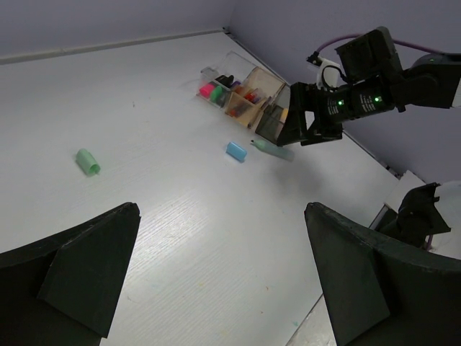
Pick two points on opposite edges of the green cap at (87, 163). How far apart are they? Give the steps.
Physical span ~ 4.4 cm
Endpoints: (78, 150), (95, 173)
Span in pixels = sqrt((95 - 78)**2 + (173 - 150)**2) = 29 px
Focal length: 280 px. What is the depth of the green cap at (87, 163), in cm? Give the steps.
Distance = focal length * physical span / span in pixels = 280 * 4.4 / 29 = 42.5 cm
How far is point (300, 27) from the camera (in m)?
0.800
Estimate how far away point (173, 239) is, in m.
0.431
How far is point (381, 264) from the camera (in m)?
0.077
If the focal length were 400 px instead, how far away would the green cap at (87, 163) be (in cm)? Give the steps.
Distance = focal length * physical span / span in pixels = 400 * 4.4 / 29 = 60.7 cm
